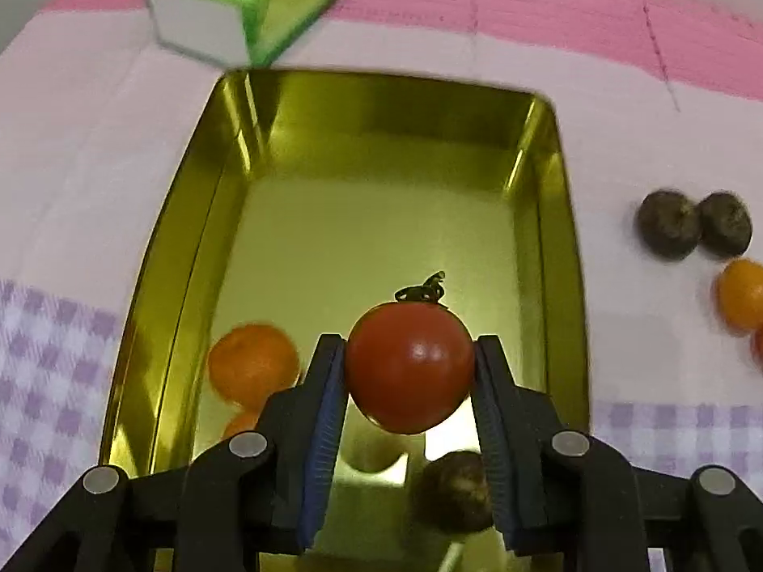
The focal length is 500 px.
1. Turn this photo 90° to the right: does the dark brown fruit located at (454, 489) end up above or below the orange fruit located at (252, 364)?
A. above
B. below
B. below
2. Sweeping your eyes across this photo in one direction, from which side, left or right, should you start so that the red tomato located at (409, 375) is seen before the orange fruit located at (252, 364)?
A. left
B. right
B. right
3. If both were the same real size, which would look smaller in the photo: the red tomato located at (409, 375) or the dark brown fruit located at (454, 489)?
A. the red tomato
B. the dark brown fruit
B. the dark brown fruit
